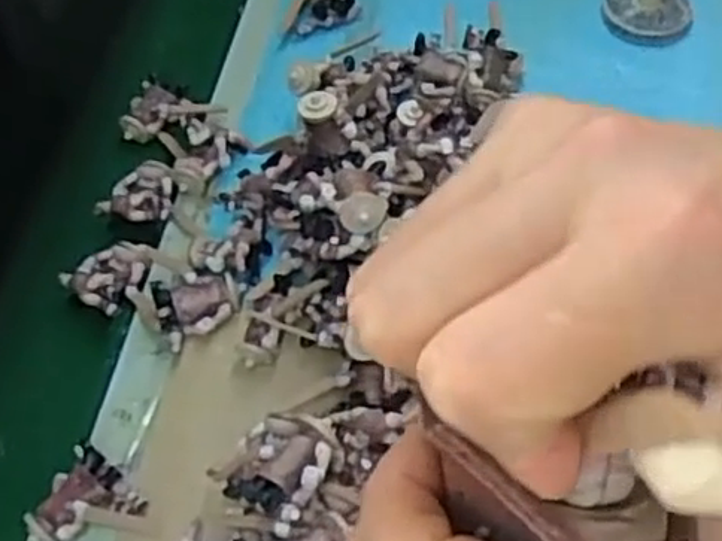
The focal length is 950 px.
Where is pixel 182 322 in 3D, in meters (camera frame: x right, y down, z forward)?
(-0.119, 0.034, 0.657)

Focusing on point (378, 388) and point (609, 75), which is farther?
point (609, 75)

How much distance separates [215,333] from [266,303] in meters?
0.05

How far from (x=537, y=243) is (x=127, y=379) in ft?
1.79

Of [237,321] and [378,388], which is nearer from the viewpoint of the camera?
[378,388]

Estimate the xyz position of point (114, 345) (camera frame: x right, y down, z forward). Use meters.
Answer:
(-0.169, 0.050, 0.676)

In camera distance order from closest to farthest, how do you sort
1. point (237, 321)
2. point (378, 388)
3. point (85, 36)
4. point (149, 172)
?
1. point (378, 388)
2. point (237, 321)
3. point (149, 172)
4. point (85, 36)

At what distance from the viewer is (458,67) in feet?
2.44

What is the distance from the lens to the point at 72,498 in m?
0.58

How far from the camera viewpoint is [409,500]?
0.17 m

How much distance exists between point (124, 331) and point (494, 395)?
57.3 centimetres

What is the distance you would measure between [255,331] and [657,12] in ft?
1.52

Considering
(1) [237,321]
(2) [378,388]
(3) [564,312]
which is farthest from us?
(1) [237,321]

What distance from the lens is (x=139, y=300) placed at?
0.69 meters

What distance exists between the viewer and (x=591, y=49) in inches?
31.92

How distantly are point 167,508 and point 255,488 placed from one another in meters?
0.09

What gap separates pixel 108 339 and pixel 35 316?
0.06 meters

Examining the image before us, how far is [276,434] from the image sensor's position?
23.53 inches

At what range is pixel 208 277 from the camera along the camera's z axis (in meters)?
0.67

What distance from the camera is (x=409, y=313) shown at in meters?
0.15

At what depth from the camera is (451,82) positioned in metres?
0.74

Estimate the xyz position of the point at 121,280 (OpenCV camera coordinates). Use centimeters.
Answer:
(-16.7, 0.7, 68.8)

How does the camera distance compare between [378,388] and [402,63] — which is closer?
[378,388]
